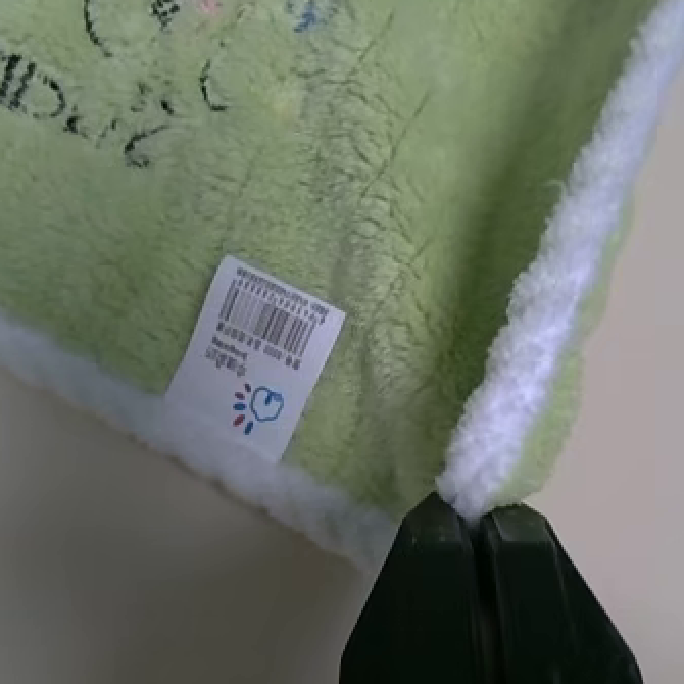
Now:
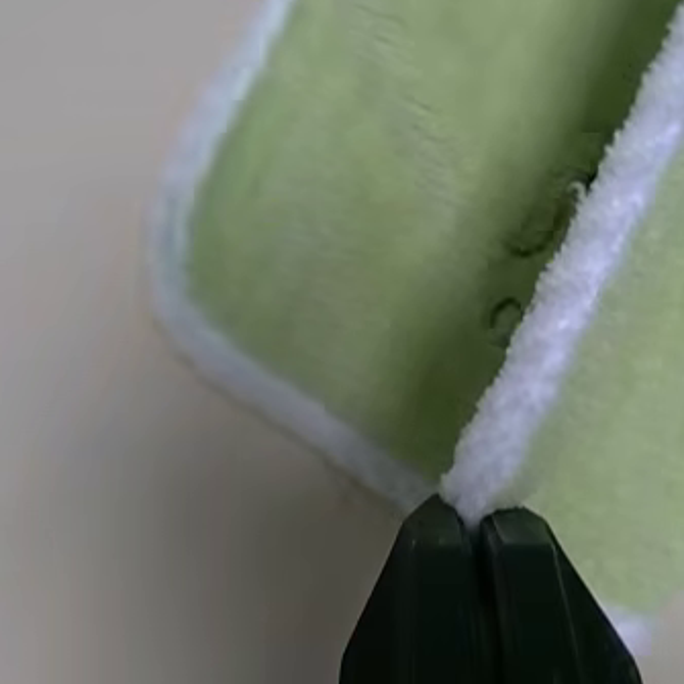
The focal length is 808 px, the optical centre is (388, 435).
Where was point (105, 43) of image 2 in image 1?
out of view
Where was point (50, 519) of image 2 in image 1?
out of view
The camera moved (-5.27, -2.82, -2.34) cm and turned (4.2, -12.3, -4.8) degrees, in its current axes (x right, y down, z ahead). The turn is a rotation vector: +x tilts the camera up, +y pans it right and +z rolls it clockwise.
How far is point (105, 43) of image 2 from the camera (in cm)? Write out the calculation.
Match in image 1: out of view, so can't triangulate
Estimated depth ≈ 21.0 cm
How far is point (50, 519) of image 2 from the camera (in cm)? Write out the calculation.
Match in image 1: out of view, so can't triangulate
Estimated depth ≈ 20.7 cm
